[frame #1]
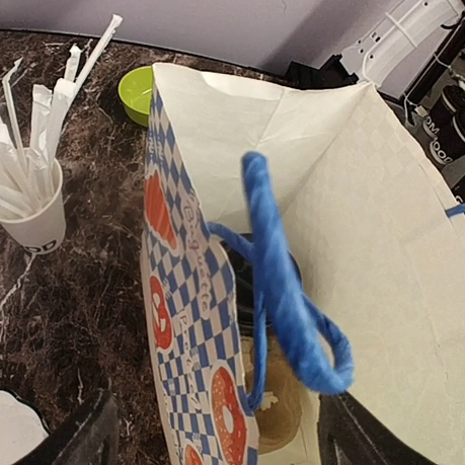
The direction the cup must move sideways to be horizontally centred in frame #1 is right.
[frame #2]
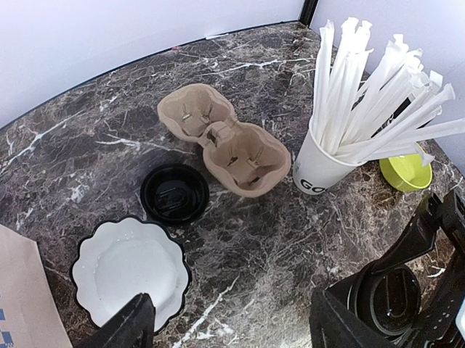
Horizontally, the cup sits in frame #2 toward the right.
